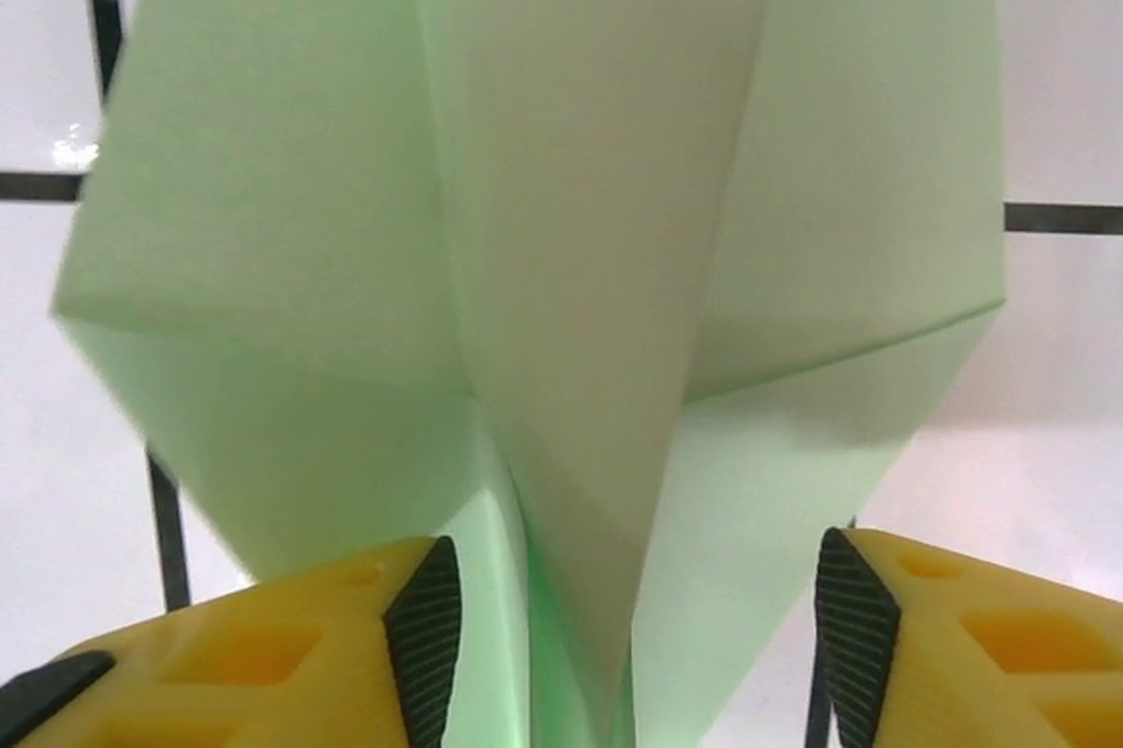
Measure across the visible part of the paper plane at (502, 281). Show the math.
Actual size ≈ 12.8 cm
Edge pixels: (59, 281), (1003, 281)
Size in the image = 1003 - 59 = 944 px
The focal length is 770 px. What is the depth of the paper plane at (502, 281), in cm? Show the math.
Depth = focal length · actual size / size in the image = 770 · 12.8 / 944 = 10.4 cm
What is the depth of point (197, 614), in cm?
7.0
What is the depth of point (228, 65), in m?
0.10
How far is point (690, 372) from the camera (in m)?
0.11
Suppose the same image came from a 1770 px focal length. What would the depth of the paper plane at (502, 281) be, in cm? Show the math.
Depth = focal length · actual size / size in the image = 1770 · 12.8 / 944 = 24.0 cm
